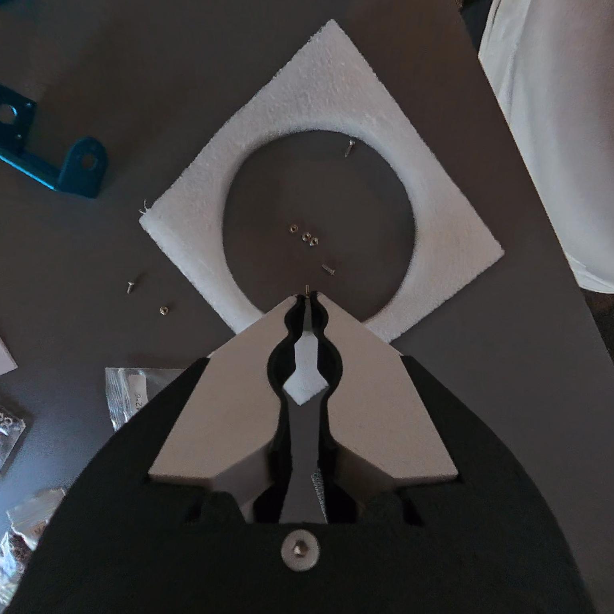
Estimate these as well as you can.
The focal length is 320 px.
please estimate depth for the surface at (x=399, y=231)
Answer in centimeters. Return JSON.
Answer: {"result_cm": 15.3}
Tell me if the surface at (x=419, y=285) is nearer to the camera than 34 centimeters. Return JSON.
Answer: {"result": true}
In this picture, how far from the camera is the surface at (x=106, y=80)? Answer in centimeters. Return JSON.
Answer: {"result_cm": 15.6}
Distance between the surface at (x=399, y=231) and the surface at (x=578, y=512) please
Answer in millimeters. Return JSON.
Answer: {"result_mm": 178}
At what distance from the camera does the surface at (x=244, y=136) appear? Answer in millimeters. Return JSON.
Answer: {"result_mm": 143}
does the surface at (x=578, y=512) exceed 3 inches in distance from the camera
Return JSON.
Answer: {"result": true}
